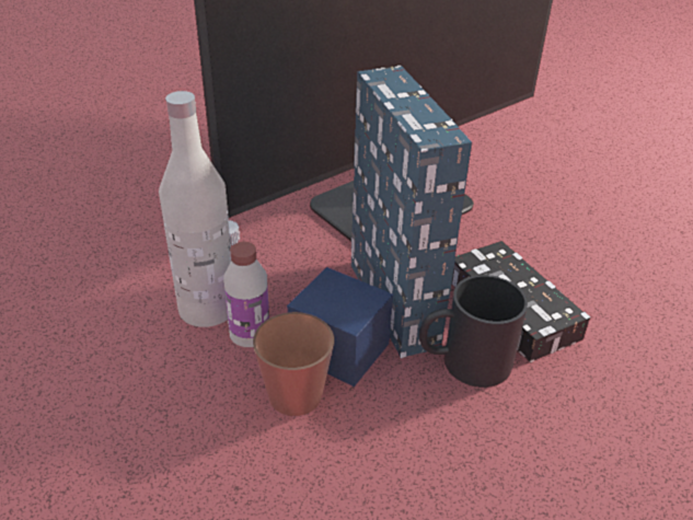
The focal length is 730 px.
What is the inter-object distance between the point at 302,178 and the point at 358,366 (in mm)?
284

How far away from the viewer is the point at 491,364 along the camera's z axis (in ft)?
2.756

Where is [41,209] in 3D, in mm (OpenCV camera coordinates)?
(-474, -78, 1126)

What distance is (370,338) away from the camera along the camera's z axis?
84.9 centimetres

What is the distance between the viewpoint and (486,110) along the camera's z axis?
1.172 metres

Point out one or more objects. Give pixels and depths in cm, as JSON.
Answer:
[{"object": "monitor", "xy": [345, 21], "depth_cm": 89.8}, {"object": "cup", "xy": [293, 349], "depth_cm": 84.9}, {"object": "box", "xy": [406, 200], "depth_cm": 77.9}]

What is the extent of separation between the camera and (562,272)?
103.6cm

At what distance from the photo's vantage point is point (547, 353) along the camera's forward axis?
0.905 meters

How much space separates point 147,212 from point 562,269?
625 millimetres

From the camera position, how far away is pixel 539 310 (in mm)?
913

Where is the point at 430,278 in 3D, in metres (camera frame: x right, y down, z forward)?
(0.095, 0.021, 0.830)

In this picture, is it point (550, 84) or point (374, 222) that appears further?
point (550, 84)

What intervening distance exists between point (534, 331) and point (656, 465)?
19.5 cm

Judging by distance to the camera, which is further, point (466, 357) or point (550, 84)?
point (550, 84)

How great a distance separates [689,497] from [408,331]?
339 millimetres

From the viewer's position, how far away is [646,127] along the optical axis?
1.372 m

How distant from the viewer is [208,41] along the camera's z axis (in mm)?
793

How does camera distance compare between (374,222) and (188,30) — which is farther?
(188,30)
